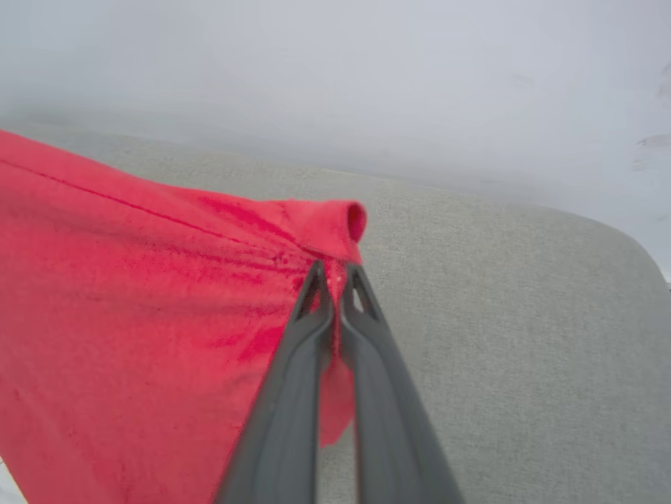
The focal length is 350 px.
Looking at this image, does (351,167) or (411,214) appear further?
(351,167)

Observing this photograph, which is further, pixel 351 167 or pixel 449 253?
pixel 351 167

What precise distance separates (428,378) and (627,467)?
6.51 inches

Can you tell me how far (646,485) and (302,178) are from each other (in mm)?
418

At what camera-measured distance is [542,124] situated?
1.507 ft

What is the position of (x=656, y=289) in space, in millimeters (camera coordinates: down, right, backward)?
(40, 341, -353)

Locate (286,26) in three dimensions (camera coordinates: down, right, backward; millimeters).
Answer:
(-286, -62, -423)

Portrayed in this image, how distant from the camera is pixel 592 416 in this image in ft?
0.891

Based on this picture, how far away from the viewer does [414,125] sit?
50.5 centimetres

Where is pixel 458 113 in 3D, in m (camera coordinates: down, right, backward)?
(-0.194, 0.172, -0.475)

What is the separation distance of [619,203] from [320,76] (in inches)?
20.03

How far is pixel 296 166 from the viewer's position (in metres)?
0.432

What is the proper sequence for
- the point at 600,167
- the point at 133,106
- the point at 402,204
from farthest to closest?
1. the point at 133,106
2. the point at 600,167
3. the point at 402,204

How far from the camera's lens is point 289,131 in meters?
0.562

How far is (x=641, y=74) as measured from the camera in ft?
1.247

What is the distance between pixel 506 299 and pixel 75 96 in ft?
2.537

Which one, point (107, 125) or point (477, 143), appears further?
point (107, 125)

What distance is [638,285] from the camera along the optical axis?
1.150ft

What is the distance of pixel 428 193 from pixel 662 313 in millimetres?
266

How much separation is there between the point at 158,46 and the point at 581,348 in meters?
0.639

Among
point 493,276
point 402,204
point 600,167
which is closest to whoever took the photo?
point 493,276

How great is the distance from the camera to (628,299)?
33.7 centimetres

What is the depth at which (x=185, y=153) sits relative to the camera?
1.432 feet
